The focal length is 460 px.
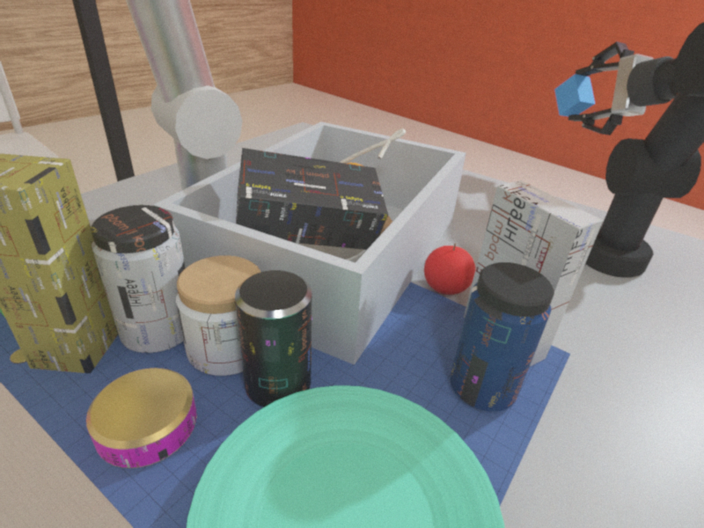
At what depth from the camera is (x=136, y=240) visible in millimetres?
411

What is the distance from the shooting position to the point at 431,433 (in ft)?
1.33

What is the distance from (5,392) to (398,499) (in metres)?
1.49

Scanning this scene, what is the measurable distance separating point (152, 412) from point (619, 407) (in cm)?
44.9

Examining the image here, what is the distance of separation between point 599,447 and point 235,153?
838mm

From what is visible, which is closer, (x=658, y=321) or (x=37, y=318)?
(x=37, y=318)

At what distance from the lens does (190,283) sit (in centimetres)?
43.3

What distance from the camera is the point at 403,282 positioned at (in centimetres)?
58.7

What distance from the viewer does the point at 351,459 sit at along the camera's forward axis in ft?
1.29

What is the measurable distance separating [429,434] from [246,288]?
8.13 inches

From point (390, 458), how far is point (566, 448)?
0.17 m

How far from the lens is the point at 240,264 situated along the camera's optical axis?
464 millimetres

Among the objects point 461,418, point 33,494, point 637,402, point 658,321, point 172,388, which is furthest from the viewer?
point 33,494

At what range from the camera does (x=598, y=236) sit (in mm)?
684

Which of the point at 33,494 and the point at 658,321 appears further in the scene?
the point at 33,494

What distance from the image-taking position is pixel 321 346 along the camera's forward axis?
19.68 inches

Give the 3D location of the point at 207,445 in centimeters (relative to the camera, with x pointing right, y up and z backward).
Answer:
(-12.8, -16.0, -40.1)

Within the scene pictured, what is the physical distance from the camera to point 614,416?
1.493 feet

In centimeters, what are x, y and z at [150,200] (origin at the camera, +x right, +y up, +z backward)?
(-34.5, 10.9, -77.8)

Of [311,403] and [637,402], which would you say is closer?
[311,403]

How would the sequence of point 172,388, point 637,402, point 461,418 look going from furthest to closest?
1. point 637,402
2. point 461,418
3. point 172,388

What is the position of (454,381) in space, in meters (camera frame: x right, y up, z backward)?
(0.103, -0.118, -0.458)

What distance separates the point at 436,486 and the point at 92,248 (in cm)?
37.4
